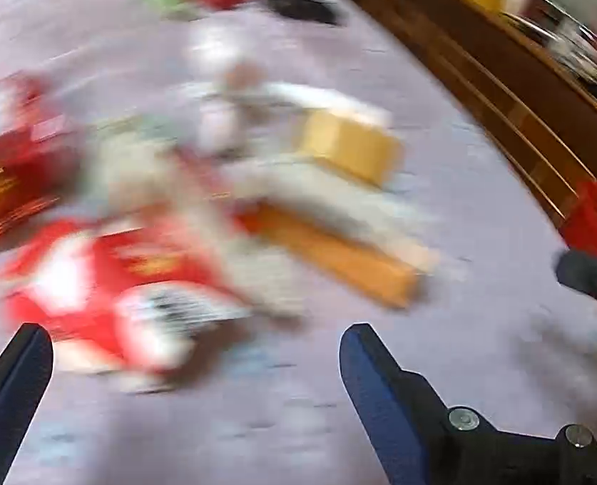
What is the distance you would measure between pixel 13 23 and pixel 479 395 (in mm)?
500

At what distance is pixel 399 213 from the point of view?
0.254 m

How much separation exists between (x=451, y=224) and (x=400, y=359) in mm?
147

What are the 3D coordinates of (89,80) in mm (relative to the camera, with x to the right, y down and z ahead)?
(-160, -128, 298)

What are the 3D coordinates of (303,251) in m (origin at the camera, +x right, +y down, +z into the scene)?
(0.003, 0.005, 0.252)

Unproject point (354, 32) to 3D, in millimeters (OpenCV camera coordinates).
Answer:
(93, -299, 584)

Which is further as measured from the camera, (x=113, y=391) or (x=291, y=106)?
(x=291, y=106)

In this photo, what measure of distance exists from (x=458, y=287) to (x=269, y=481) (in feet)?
0.625

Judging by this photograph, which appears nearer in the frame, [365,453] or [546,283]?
[365,453]

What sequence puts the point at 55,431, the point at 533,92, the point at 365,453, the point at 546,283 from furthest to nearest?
the point at 533,92, the point at 546,283, the point at 365,453, the point at 55,431

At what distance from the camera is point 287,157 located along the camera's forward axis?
0.237 meters

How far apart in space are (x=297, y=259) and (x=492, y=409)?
15.4 centimetres

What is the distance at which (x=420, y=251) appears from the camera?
232 millimetres

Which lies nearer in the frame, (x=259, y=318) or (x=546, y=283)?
(x=259, y=318)

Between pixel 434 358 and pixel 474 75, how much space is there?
843mm

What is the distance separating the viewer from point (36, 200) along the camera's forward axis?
7.53 inches

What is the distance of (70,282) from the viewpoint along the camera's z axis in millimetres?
162

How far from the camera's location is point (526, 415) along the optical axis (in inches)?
9.52

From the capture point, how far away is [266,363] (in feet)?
0.673

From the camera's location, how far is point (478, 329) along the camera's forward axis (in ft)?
0.912

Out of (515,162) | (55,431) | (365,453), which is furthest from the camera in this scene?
(515,162)

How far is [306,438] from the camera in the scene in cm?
18.7

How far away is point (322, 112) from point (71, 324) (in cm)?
18.1
